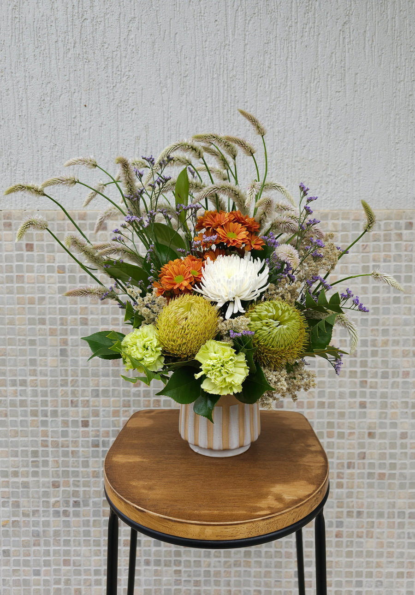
### Give me the depth of the surface at column 260, row 205. Use inches. Format: JSON
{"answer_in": 29.2}

### The surface at column 277, row 365 is less than 40 inches from camera, true? Format: JSON
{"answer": true}

### What is the Euclidean distance between the green carnation @ column 221, row 367 and the floral arrangement @ column 210, row 273? Use inches. Format: JSON
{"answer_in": 4.9}

### Find the depth of the green banksia flower @ column 277, row 332. Use inches. Format: JSON
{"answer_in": 26.8}

### From this vantage point, how far off is the striped ceramic vase? Use inches. Format: JSON
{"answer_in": 31.2}

### Estimate the distance between the camera and the white chrysanthemum @ column 234, row 281. Use inches. Format: JSON
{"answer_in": 26.8}

### How far does the stool seat lie from the point of view of this shot? Use inches. Format: JSON
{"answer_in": 29.8}

### distance from the striped ceramic vase @ column 222, row 428 to the surface at column 260, row 205? Use inches. Format: JSON
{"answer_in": 13.2}

